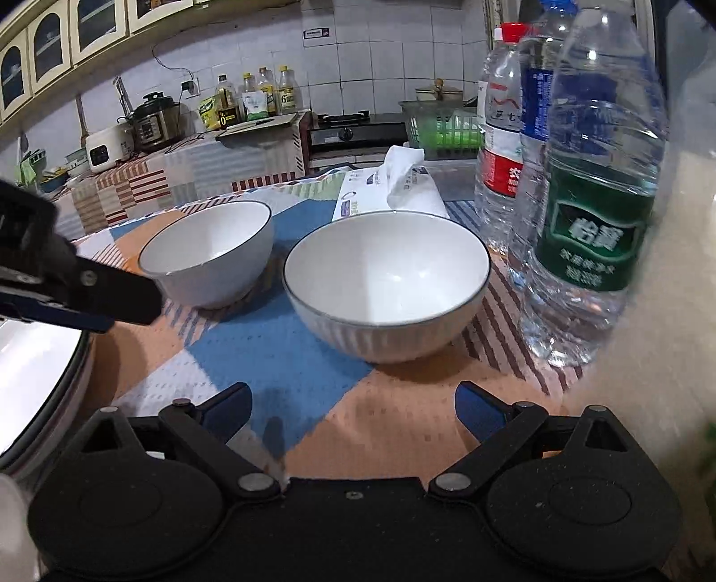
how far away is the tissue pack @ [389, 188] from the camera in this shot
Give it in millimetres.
Its depth is about 261 mm.
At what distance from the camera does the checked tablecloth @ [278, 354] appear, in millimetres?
It's about 220 mm away.
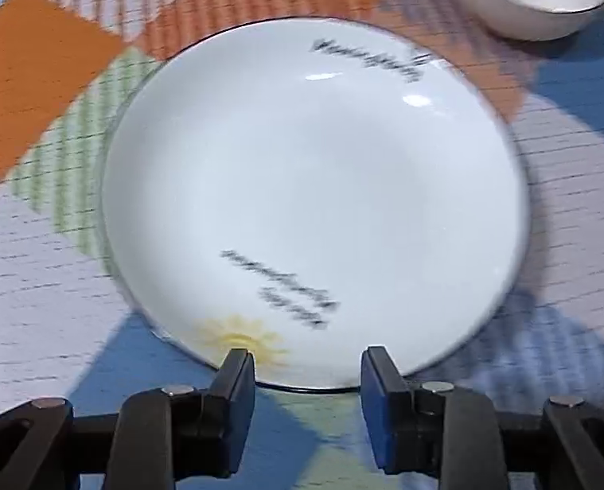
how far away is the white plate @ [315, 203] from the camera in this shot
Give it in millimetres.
Its depth is about 298 mm.
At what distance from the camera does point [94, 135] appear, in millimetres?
It's about 341 mm away.
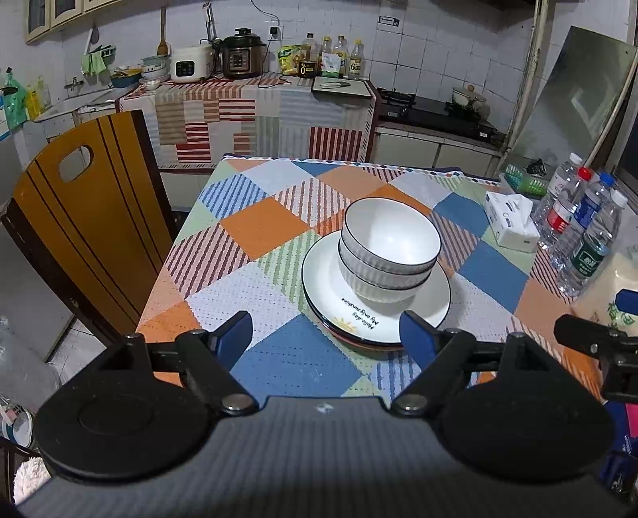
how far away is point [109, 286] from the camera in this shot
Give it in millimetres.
Its depth is about 508 mm.
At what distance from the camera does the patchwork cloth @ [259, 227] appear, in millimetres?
It's about 519 mm away.
